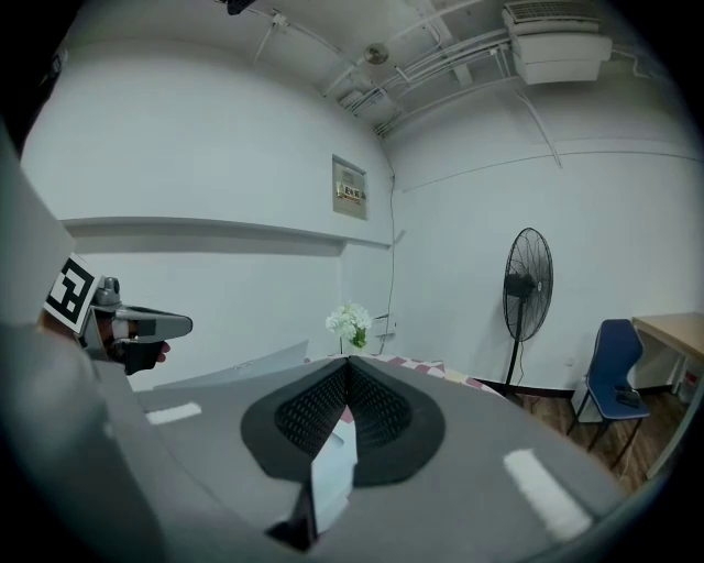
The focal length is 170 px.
The wall plaque at 349,187 vs the point at 388,297, which is nearer the lens? Tell me briefly.

Going with the wall plaque at 349,187.

How much is the distance from the point at 388,297 to the wall plaque at 349,187? (Unit: m) Roughly is fine. Tell me briefly.

I get 1.2 meters.

Which is farther out, the point at 486,376 or the point at 350,321? Tell me briefly.

The point at 486,376 is further.

What's the range from the camera to the point at 205,184? (Unit: m) Roughly is fine. Tell me briefly.

Its depth is about 0.7 meters.

How far does the camera sit from the point at 356,179? (Unit: m) Roughly is fine. Tell me briefly.

Looks like 1.5 meters.

